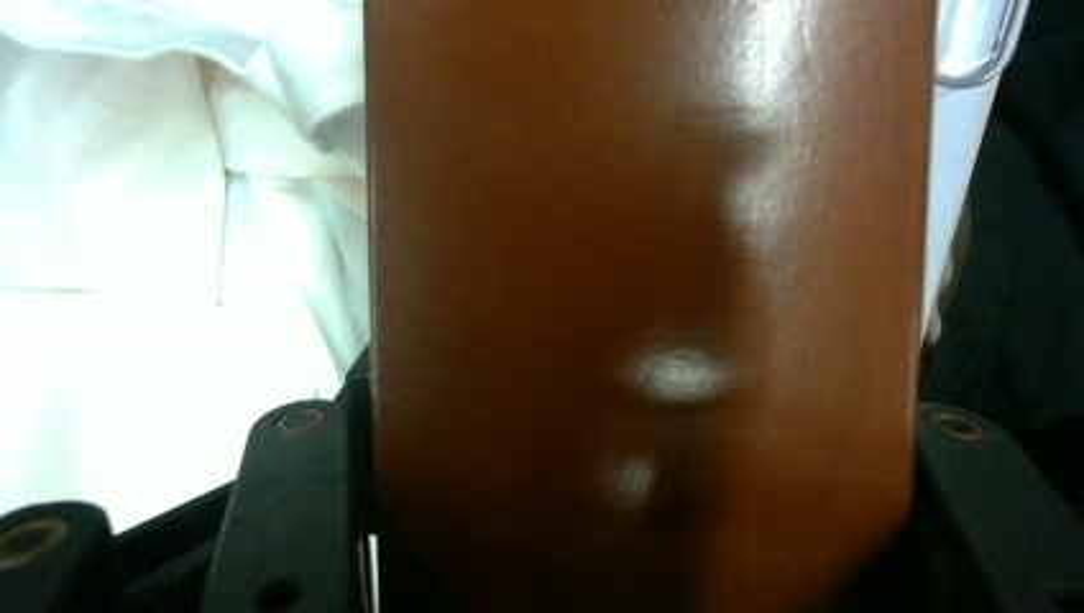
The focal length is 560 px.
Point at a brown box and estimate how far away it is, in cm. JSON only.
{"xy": [645, 292], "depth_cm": 6.2}
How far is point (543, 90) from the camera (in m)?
0.061
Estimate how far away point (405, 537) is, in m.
0.069
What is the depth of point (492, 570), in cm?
6.8
